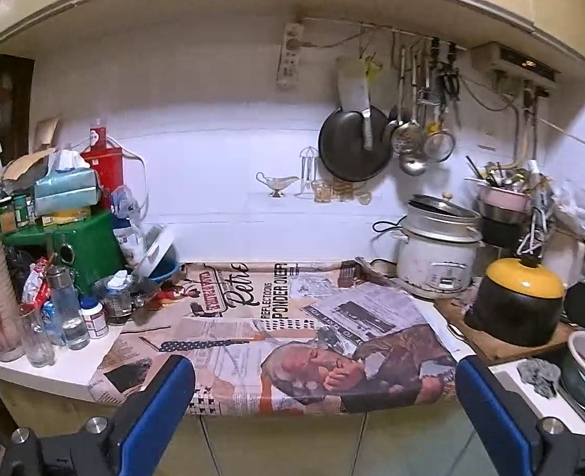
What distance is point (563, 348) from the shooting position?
547 mm

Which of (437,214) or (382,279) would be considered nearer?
(437,214)

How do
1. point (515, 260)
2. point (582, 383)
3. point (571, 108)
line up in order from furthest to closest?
point (571, 108) → point (515, 260) → point (582, 383)

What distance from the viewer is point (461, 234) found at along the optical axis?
76.2 cm

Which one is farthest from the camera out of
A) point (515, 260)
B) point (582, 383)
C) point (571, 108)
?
point (571, 108)

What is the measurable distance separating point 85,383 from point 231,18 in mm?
1014

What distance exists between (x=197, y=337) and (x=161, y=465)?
353 mm

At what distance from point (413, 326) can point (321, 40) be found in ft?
2.736

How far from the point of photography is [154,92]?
0.844 meters

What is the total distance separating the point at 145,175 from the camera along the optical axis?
91.9 centimetres

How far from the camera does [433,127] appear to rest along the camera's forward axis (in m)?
0.850

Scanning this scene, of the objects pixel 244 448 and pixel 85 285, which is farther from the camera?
pixel 85 285

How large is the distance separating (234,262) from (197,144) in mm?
390

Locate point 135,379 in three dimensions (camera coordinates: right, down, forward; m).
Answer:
(-0.312, 0.262, 0.517)

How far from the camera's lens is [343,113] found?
0.834 m

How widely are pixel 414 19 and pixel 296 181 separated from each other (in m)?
0.623

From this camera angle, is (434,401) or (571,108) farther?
(571,108)

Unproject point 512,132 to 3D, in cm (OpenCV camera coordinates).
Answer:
(79.2, -41.6, 92.0)

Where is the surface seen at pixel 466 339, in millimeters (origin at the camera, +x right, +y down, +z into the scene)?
(408, 235, 635)

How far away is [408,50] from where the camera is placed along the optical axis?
30.90 inches

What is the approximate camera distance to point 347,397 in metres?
0.503

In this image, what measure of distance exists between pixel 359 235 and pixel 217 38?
0.781 metres

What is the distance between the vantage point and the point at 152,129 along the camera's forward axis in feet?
2.882
